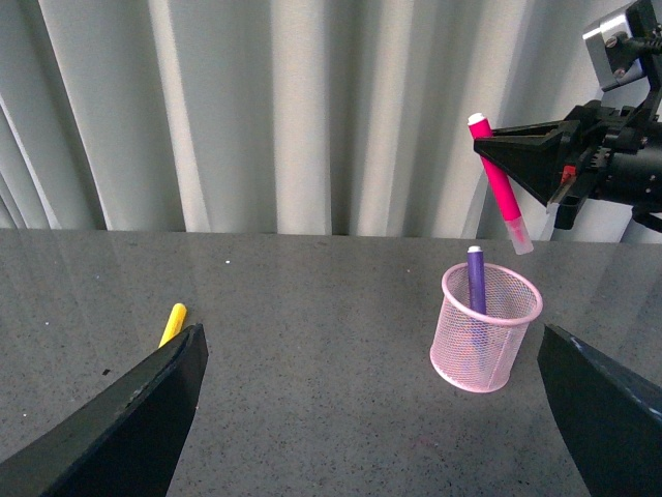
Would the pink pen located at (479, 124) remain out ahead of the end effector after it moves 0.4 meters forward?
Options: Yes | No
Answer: No
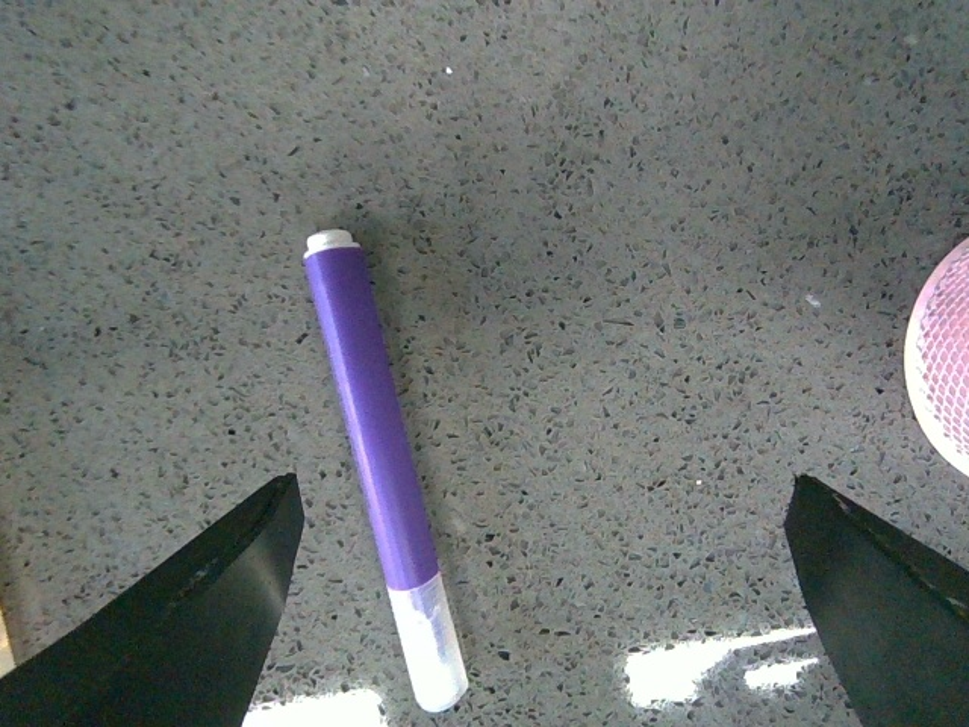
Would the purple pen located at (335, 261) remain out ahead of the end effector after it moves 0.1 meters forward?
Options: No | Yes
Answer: No
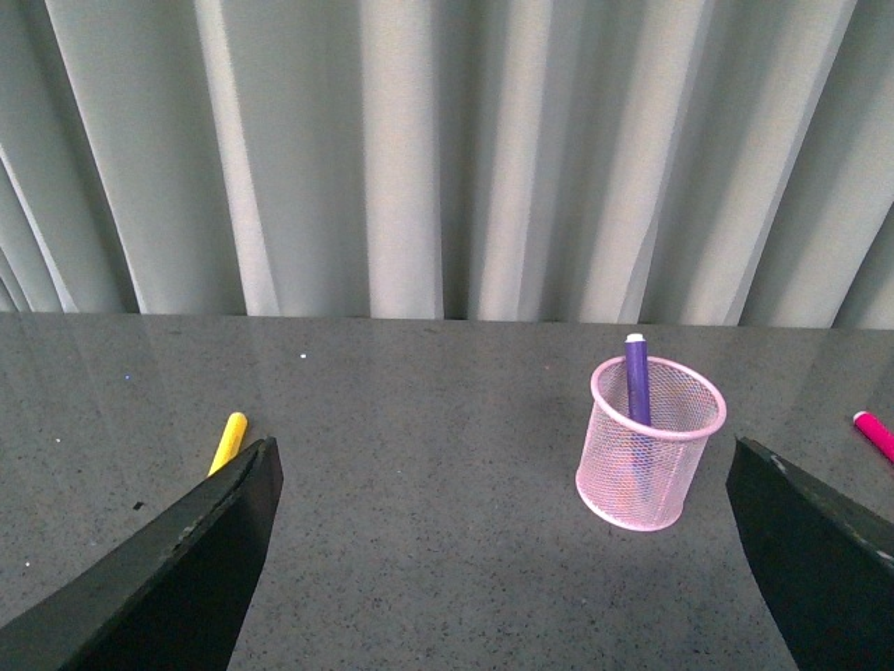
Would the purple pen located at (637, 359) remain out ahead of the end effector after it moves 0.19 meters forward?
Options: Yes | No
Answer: Yes
